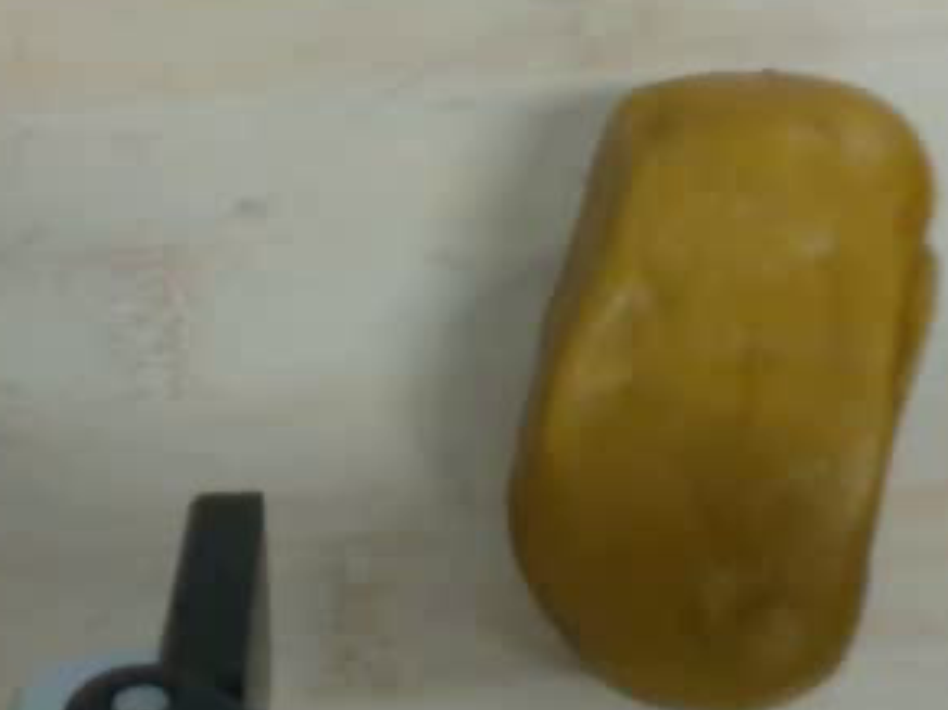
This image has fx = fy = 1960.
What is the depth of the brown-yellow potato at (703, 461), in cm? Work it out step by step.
True size ~ 8.4 cm
Edge pixels: (645, 702), (797, 75)
Size in the image = sqrt((797 - 645)**2 + (702 - 75)**2) = 645 px
Depth = focal length * true size / size in the image = 1960 * 8.4 / 645 = 25.5 cm
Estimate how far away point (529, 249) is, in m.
0.284
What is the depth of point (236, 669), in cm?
14.8
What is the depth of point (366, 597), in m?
0.274
